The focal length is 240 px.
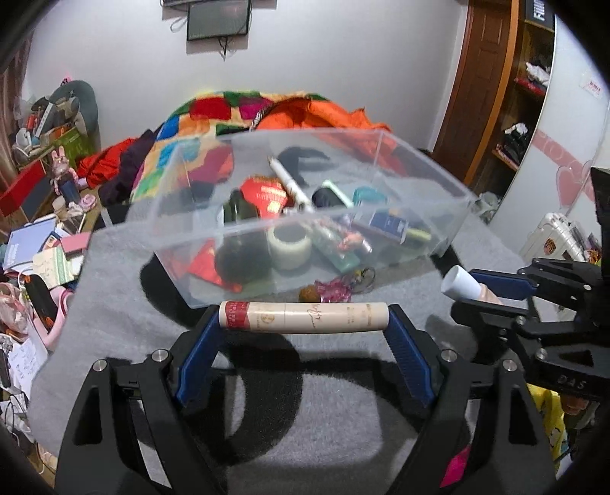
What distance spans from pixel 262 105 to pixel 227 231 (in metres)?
0.807

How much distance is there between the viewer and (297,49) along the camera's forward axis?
3.978 feet

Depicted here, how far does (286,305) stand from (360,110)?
2.489 ft

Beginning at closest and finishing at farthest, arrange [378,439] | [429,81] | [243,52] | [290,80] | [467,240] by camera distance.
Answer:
[378,439] → [467,240] → [243,52] → [290,80] → [429,81]

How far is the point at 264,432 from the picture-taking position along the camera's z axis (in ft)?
0.326

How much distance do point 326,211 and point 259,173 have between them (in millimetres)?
157

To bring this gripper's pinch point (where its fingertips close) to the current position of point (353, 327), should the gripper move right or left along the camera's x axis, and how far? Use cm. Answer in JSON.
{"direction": "right", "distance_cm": 2.3}

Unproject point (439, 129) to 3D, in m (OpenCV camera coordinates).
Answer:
(1.394, -1.219, 1.937)

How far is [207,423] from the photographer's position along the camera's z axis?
0.098 metres

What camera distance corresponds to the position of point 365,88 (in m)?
1.561

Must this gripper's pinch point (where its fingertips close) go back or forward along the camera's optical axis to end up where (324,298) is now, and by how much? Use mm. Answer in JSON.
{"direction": "forward", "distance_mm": 41}

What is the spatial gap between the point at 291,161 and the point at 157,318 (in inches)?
8.46

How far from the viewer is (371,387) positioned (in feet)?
0.405

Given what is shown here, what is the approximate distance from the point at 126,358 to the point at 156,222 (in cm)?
10.3

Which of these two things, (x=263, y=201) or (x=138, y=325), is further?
(x=263, y=201)

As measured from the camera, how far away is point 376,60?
1.373 m

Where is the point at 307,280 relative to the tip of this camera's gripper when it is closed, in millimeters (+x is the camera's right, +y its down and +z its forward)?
(1, -8, 45)

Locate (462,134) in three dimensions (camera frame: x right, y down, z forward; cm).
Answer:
(146.1, -103.3, 163.7)

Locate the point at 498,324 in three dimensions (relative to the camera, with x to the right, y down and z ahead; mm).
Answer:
(110, 45, 93)

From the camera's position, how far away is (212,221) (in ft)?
0.764

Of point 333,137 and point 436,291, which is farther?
point 333,137

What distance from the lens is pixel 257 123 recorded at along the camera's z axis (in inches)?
20.97

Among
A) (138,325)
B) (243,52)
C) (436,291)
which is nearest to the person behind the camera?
(138,325)

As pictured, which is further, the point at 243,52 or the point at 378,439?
the point at 243,52

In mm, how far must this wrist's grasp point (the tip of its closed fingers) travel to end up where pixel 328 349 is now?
39

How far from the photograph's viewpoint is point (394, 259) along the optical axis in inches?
7.70

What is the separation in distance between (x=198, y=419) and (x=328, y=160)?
0.945ft
